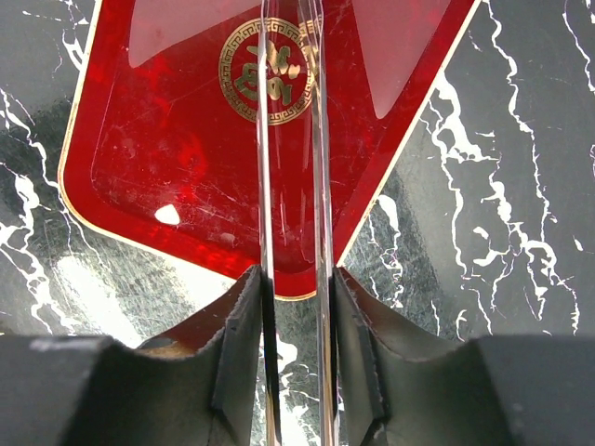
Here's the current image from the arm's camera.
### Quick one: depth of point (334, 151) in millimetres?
216 mm

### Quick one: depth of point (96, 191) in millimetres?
221 mm

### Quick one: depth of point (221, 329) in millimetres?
83 mm

